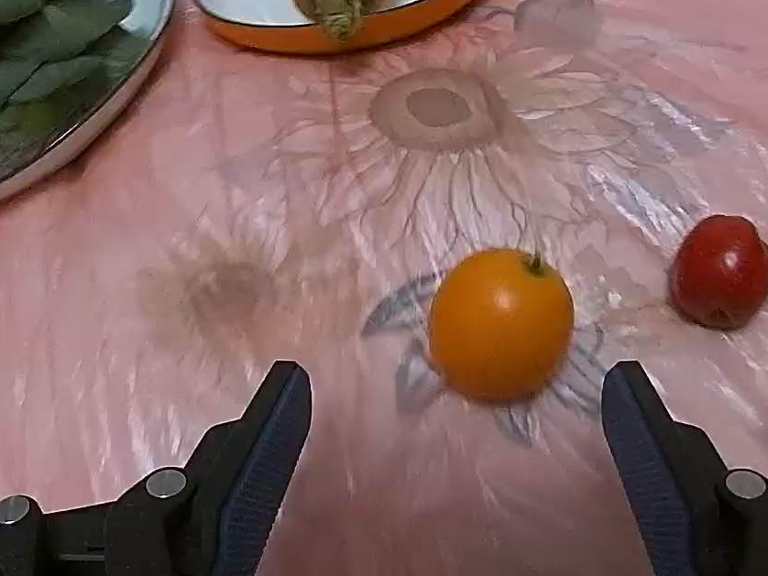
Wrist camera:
- Say someone nudges the orange at (x=500, y=323) straight away from the middle of the picture. Would it slide left or right?
- Right.
- Were the orange-rimmed plate at (x=265, y=35) exchanged with an item placed at the very middle of the picture, in which direction, right or left, would the orange-rimmed plate at (x=265, y=35) be carried?
- Right.
